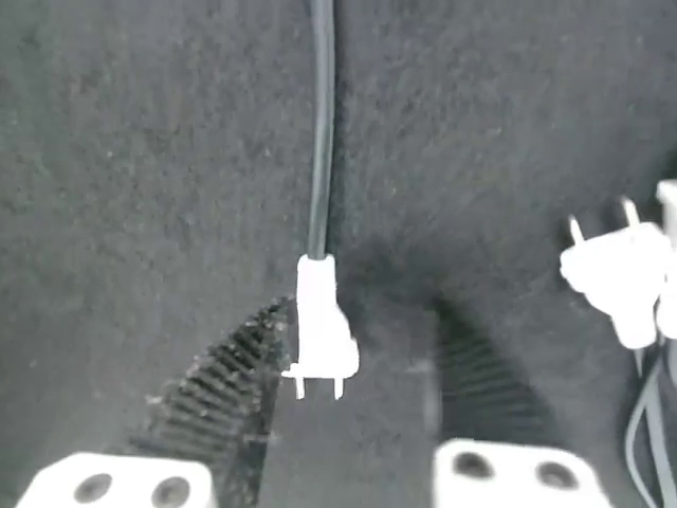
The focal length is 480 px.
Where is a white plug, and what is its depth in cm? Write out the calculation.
Position in the image: (617, 269)
Edge pixels: (588, 301), (663, 235)
Span in pixels = sqrt((663 - 588)^2 + (301 - 235)^2) = 100 px
Real span ≈ 2.8 cm
Depth = focal length * real span / span in pixels = 480 * 2.8 / 100 = 13.4 cm
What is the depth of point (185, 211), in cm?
13.7
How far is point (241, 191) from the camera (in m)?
0.134
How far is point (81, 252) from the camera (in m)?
0.146
